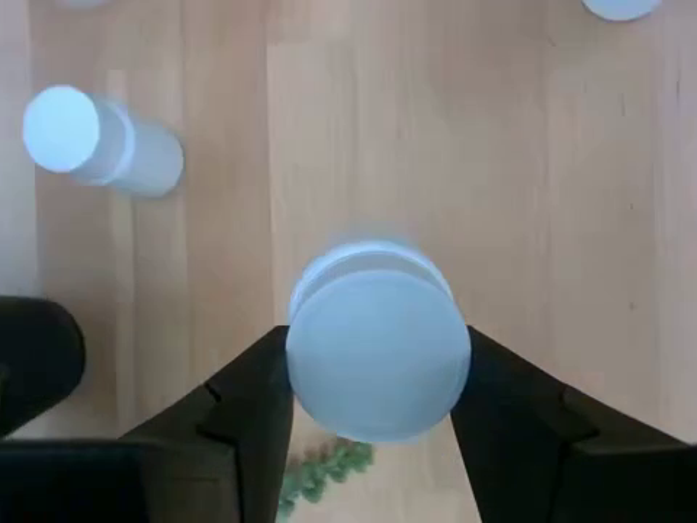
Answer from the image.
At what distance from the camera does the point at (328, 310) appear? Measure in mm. About 84 millimeters.
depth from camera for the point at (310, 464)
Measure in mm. About 236 millimeters.
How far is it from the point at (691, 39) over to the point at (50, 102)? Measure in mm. About 279 millimeters.
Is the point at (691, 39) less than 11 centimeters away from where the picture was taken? No.
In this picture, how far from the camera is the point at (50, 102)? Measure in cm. About 18.4 centimeters.
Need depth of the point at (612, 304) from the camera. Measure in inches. About 8.7 inches.
